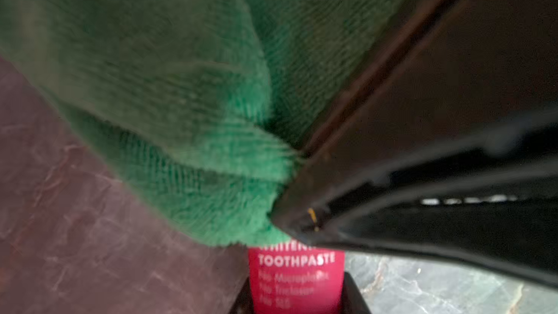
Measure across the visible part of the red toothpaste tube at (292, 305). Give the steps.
Actual size ≈ 2.6 cm
Endpoints: (253, 305), (341, 305)
Apparent size = 341 − 253 = 88 px
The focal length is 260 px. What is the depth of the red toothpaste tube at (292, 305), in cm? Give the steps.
Distance = focal length × actual size ÷ apparent size = 260 × 2.6 ÷ 88 = 7.7 cm
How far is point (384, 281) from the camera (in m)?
0.102
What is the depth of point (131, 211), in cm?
9.2
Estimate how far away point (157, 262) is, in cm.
9.4
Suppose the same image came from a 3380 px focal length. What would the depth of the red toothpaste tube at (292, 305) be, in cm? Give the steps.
Distance = focal length × actual size ÷ apparent size = 3380 × 2.6 ÷ 88 = 99.9 cm
